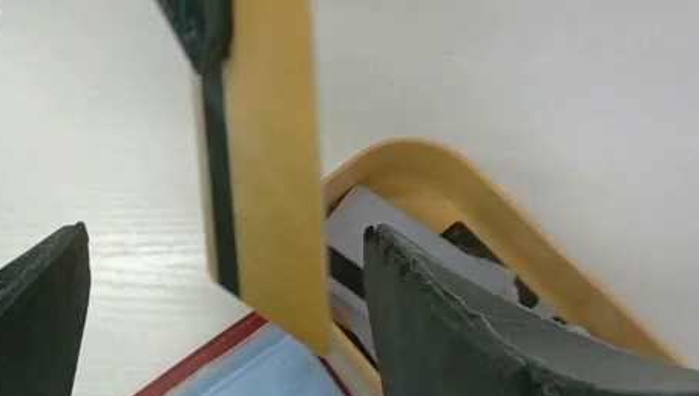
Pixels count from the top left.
depth from camera for the point at (85, 250)
Measure in centimeters. No need to be exact. 13
Not the pixel distance, the real one: how far is the point at (436, 91) from the point at (509, 92), in centimeters? No need to be exact. 4
Which has the larger distance to the camera, the point at (262, 352) or the point at (523, 5)? point at (523, 5)
Quick one: the point at (344, 177) or the point at (509, 92), which is farther out from the camera? point at (509, 92)
How far away from the viewer does the point at (436, 91) sit, in centimeters? No need to be exact. 39
What's the range from the camera to the point at (587, 79), in centimeters? No need to be exact. 40
